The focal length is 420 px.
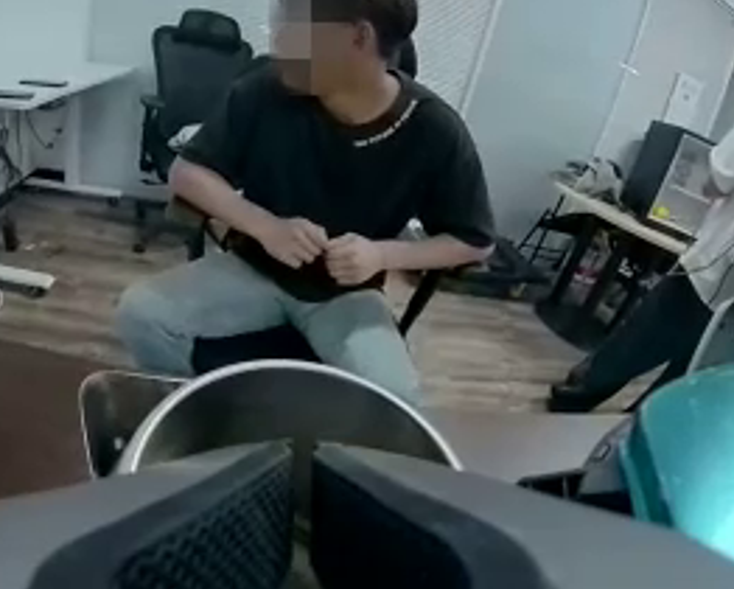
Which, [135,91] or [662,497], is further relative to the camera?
[135,91]

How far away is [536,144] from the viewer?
2571mm

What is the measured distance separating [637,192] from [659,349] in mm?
972

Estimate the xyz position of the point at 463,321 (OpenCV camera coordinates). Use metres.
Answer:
(0.493, 0.139, 2.166)

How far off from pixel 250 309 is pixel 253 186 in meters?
0.248

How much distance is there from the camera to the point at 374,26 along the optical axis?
21.44 inches

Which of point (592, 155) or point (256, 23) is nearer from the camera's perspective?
point (256, 23)

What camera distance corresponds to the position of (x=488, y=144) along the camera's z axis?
8.247 feet

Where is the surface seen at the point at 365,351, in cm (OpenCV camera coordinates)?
(-0.2, 10.8, 79.9)

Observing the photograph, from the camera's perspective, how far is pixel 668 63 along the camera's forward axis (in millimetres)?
2420

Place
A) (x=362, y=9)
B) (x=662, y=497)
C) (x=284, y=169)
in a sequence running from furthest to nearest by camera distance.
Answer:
(x=284, y=169)
(x=362, y=9)
(x=662, y=497)

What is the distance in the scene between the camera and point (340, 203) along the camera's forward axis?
2.511 feet

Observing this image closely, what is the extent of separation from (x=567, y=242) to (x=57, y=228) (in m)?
3.229

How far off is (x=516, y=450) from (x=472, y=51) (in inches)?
93.76

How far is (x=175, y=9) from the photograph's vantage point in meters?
1.749

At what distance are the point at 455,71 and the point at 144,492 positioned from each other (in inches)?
101.97

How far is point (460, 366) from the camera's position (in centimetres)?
185.2

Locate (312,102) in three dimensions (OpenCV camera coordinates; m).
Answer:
(-0.091, -0.336, 0.687)

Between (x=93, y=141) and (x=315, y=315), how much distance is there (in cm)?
203.5

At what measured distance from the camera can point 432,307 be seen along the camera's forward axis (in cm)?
219.9

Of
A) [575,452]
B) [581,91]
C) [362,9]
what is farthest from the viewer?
[581,91]

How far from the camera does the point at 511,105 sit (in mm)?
2402

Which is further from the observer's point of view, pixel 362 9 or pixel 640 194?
pixel 640 194
